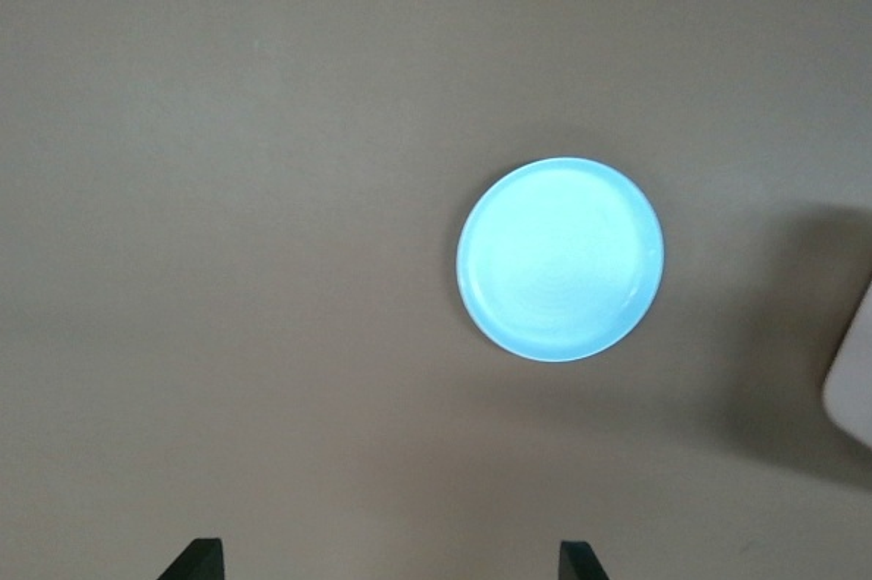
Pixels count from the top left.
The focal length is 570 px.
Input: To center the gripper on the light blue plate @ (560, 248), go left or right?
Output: right
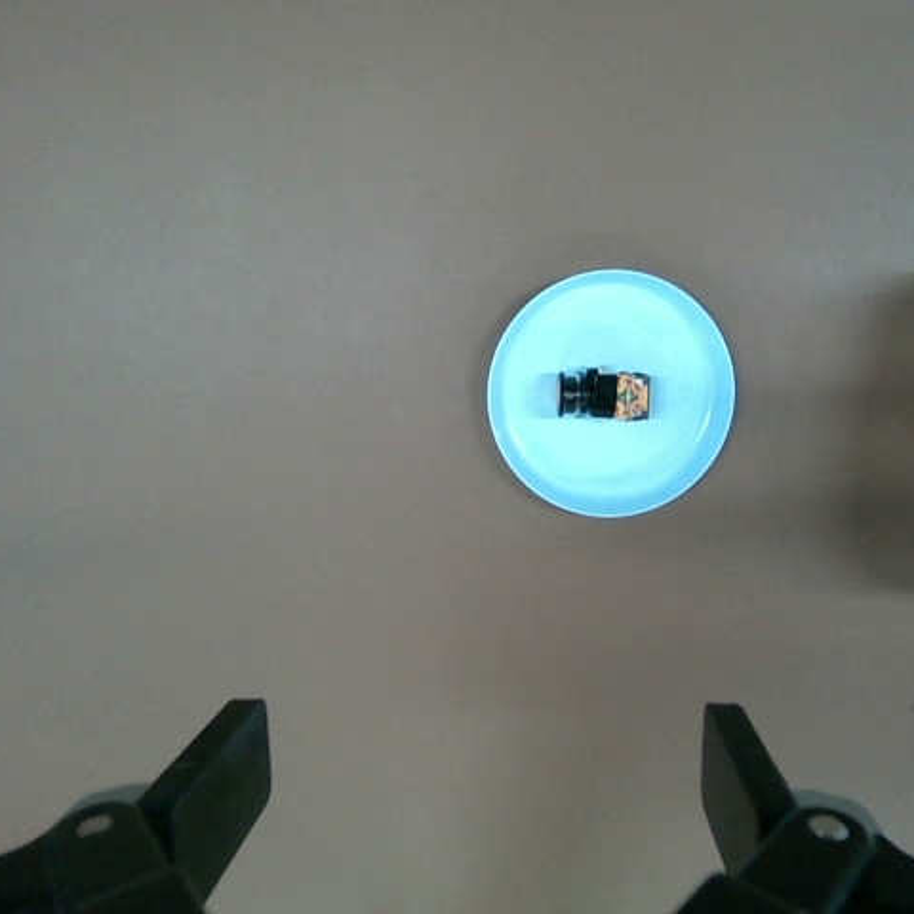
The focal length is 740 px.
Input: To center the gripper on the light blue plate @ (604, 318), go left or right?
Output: right
